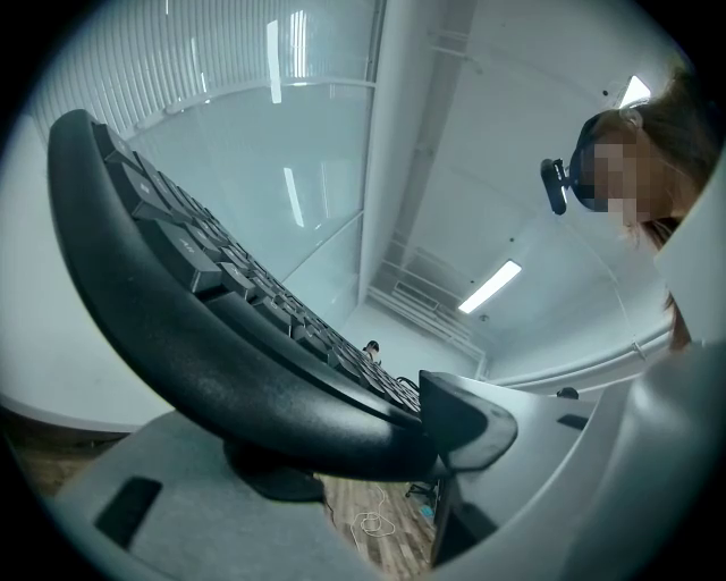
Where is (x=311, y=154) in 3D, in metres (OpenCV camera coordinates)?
(-0.171, -0.424, 0.440)

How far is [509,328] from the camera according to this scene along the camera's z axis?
220.9cm

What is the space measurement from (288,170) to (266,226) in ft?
0.648

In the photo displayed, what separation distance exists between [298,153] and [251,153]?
0.454ft

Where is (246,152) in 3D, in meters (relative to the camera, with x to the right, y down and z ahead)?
(-0.306, -0.354, 0.315)

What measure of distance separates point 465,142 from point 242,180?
1480mm

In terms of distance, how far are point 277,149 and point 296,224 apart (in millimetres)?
281

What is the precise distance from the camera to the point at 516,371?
2.015 metres

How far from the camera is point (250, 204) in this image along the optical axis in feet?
1.398

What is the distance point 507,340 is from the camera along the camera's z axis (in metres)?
2.305

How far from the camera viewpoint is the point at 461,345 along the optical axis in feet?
7.938

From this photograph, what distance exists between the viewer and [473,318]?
2.564 metres

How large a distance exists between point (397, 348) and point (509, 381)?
1834 mm

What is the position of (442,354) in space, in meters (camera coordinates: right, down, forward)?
(1.183, 0.990, 2.422)

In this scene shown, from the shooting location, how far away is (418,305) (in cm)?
264.2

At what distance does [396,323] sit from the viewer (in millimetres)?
2589

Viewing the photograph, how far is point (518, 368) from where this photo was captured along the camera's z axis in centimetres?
203.1
